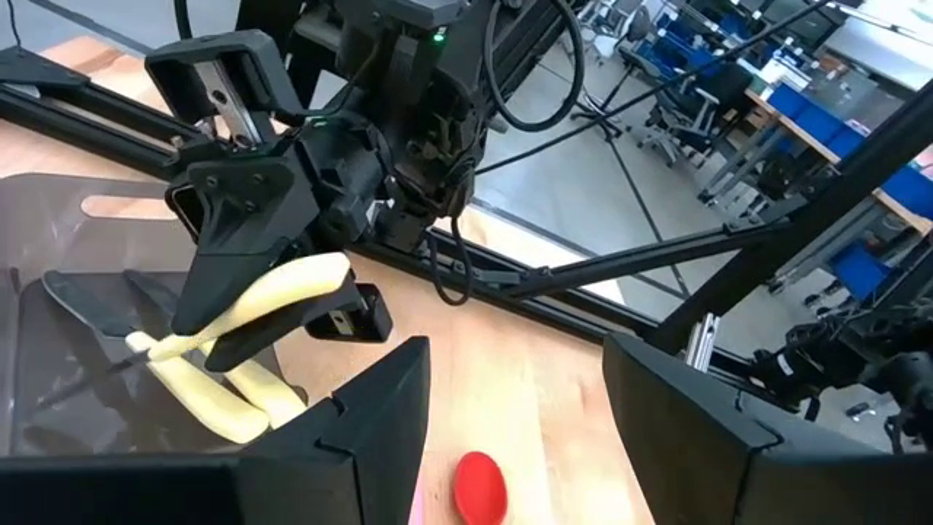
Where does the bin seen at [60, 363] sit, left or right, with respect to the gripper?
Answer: Left.
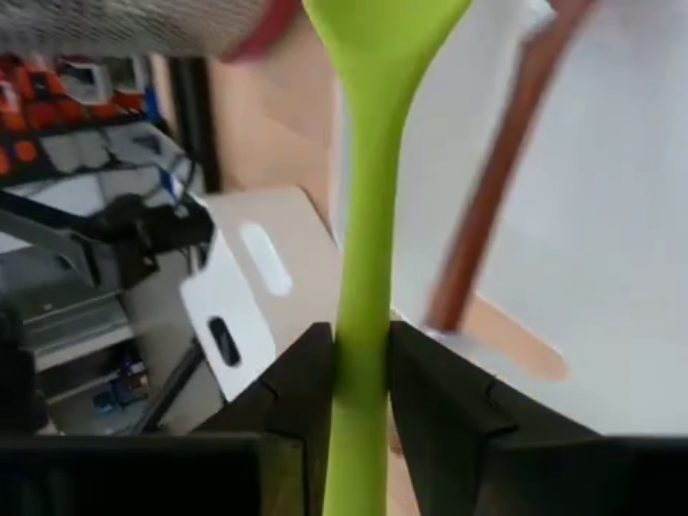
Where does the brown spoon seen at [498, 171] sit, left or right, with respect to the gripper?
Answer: Right.
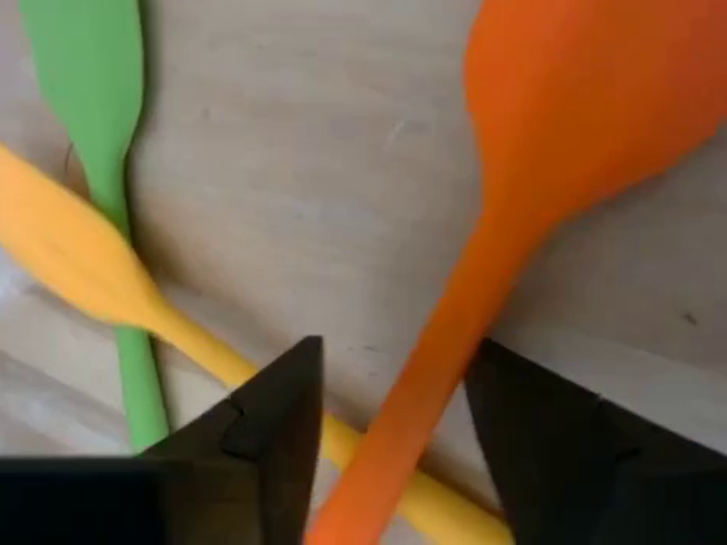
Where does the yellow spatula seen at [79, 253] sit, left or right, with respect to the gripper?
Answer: Left.
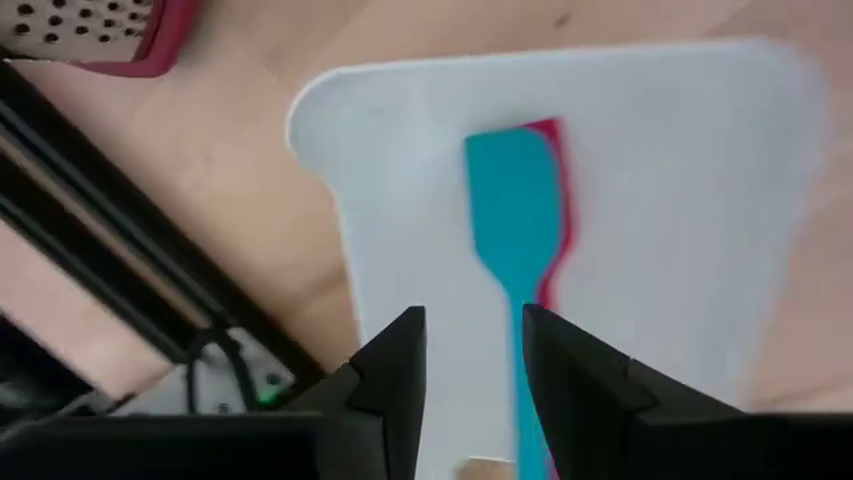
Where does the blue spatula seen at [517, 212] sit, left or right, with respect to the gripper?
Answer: Right.
